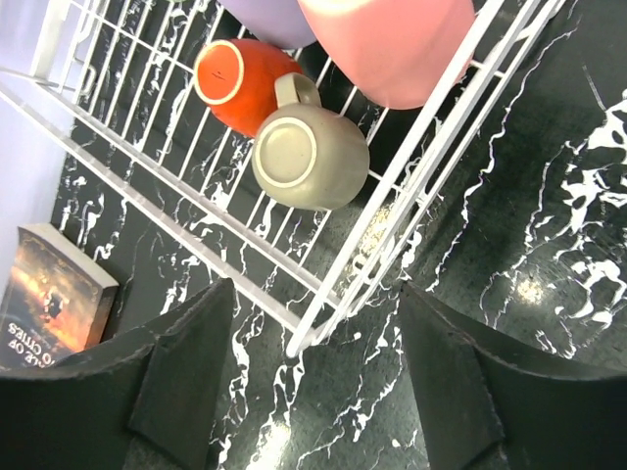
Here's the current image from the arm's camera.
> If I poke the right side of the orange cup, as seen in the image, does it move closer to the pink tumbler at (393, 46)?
No
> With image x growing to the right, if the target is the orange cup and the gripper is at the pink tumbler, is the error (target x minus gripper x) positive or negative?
Negative
